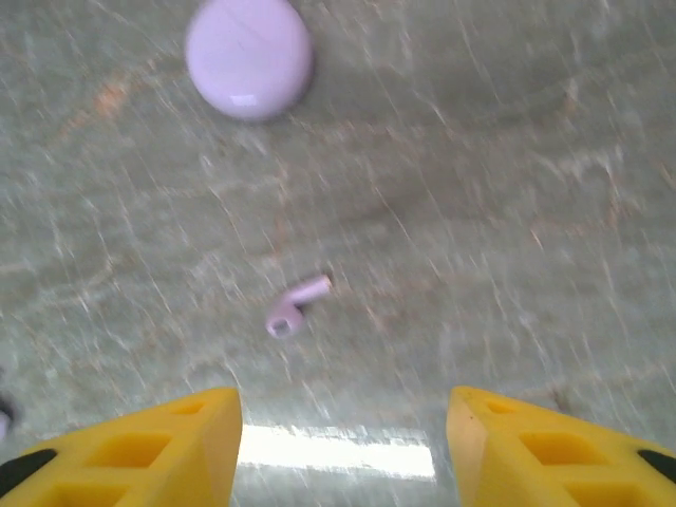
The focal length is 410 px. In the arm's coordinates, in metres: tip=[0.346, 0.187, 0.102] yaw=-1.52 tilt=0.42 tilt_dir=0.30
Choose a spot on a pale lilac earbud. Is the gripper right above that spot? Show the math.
Pale lilac earbud: at (285, 317)
Where the gripper would land: (365, 323)
Error right in the image ≈ -0.032 m
Error up in the image ≈ 0.005 m
Image right, in the arm's axes = (cos(yaw), sin(yaw)) = (cos(-1.52), sin(-1.52)) = (0.051, -0.999)
Image up, in the arm's axes = (-sin(yaw), cos(yaw)) = (0.999, 0.051)
Move = error right × image right + error up × image up = -0.032 × (0.051, -0.999) + 0.005 × (0.999, 0.051) = (0.003, 0.032) m
Target = tip + move = (0.346, 0.187) + (0.003, 0.032) = (0.349, 0.219) m
Length of the move = √(0.003² + 0.032²) = 0.032 m
Lined up (within 0.02 m)? 0.032 ≥ 0.02, so no
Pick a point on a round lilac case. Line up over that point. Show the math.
Round lilac case: at (247, 47)
Where the gripper would land: (365, 323)
Error right in the image ≈ -0.044 m
Error up in the image ≈ 0.109 m
Image right, in the arm's axes = (cos(yaw), sin(yaw)) = (cos(-1.52), sin(-1.52)) = (0.051, -0.999)
Image up, in the arm's axes = (-sin(yaw), cos(yaw)) = (0.999, 0.051)
Move = error right × image right + error up × image up = -0.044 × (0.051, -0.999) + 0.109 × (0.999, 0.051) = (0.107, 0.050) m
Target = tip + move = (0.346, 0.187) + (0.107, 0.050) = (0.453, 0.237) m
Length of the move = √(0.107² + 0.050²) = 0.118 m
Already lined up (within 0.02 m)? 0.118 ≥ 0.02, so no
